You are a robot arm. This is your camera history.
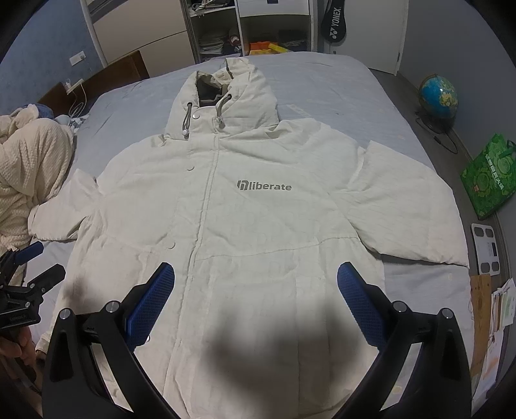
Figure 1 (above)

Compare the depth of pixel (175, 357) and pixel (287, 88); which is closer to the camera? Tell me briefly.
pixel (175, 357)
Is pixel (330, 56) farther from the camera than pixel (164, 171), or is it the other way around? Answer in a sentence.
I think pixel (330, 56).
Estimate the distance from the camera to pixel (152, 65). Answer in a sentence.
The depth is 112 cm.
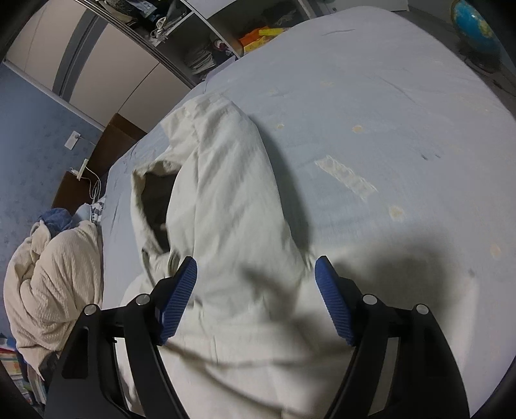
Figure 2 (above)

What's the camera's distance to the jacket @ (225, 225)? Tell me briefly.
Somewhere near 16 cm.
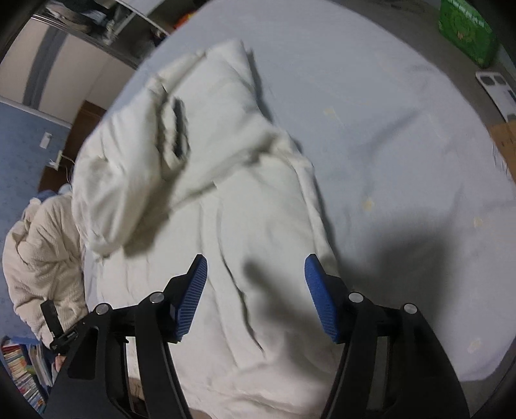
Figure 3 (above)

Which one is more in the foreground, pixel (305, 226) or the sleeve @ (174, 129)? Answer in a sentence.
Pixel (305, 226) is closer.
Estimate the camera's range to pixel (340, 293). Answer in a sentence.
Its depth is about 8 cm.
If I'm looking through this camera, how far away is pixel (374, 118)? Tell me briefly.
Estimated at 17 cm.
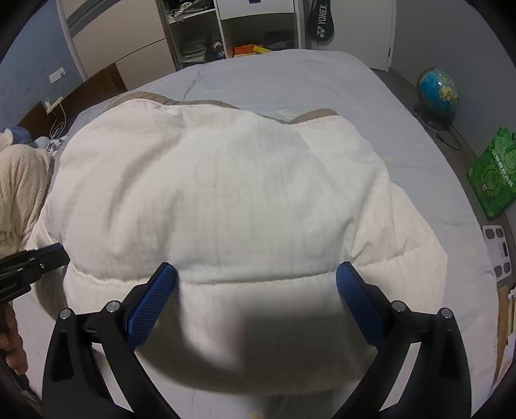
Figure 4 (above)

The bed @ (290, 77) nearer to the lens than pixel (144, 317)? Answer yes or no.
No.
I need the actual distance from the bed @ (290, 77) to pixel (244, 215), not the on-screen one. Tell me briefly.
Straight line: 54 cm.
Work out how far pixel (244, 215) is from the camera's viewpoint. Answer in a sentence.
Pixel (244, 215) sits about 12 cm away.
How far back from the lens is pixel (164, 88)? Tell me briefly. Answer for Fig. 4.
Around 59 cm.
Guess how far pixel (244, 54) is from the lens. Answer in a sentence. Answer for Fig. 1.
I'd say 122 cm.
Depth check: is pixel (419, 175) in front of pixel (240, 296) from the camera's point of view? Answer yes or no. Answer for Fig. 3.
Yes.
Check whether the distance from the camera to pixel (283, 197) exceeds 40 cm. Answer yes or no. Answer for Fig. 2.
No.
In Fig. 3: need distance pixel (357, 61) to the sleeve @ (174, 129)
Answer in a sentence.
It's about 27 cm.
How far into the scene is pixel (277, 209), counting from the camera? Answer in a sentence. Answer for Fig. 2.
It's roughly 17 cm from the lens.
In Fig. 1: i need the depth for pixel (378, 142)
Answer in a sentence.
It's roughly 35 cm from the lens.
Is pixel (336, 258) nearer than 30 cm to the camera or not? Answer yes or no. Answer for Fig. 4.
Yes.
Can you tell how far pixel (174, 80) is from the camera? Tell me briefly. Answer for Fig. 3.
About 28 cm.
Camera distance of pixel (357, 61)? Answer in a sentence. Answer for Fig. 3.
Pixel (357, 61) sits about 19 cm away.
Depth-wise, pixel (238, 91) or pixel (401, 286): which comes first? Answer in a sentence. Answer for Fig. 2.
It looks like pixel (401, 286) is nearer.
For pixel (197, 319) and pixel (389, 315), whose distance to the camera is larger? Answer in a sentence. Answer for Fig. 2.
My answer is pixel (197, 319).
